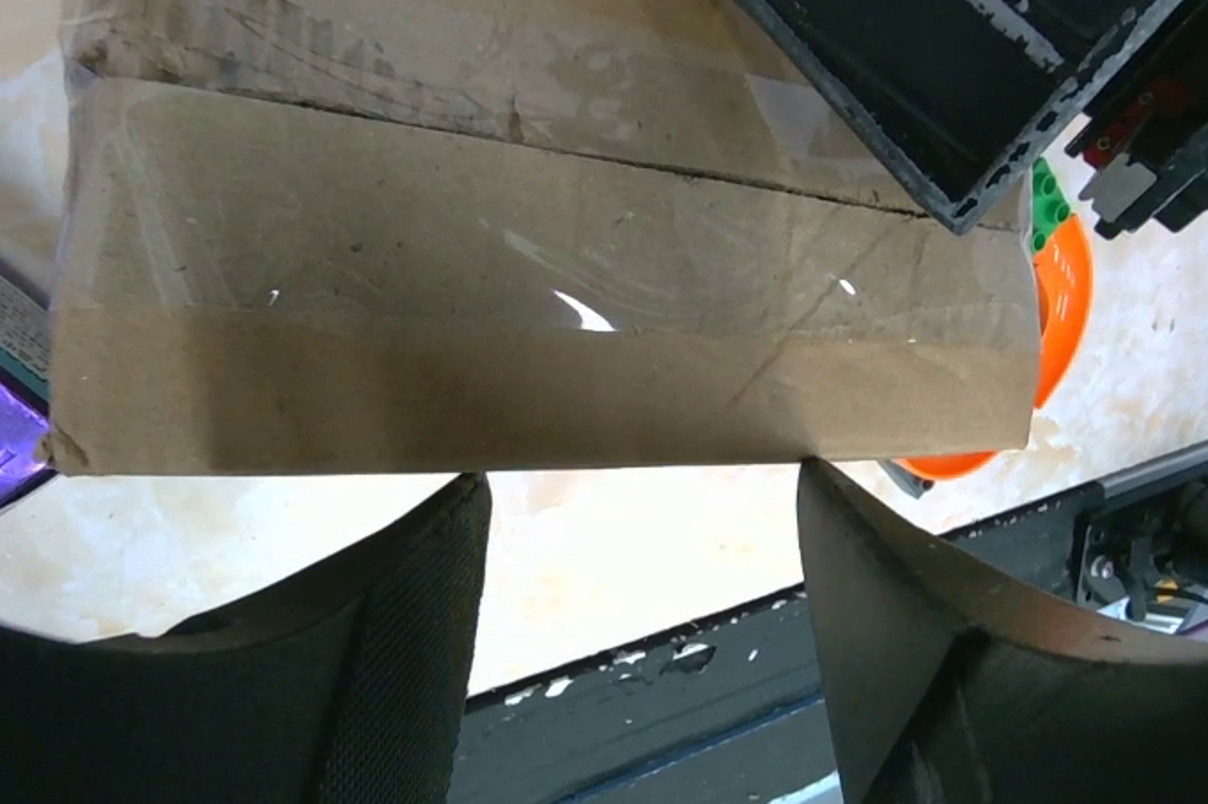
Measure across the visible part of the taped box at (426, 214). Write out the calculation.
True size ≈ 16.0 cm
Edges: (68, 214), (1022, 214)
Size in the image = 1022 - 68 = 954 px
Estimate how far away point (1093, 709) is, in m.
0.052
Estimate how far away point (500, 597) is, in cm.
28.8
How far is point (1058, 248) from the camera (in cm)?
32.7
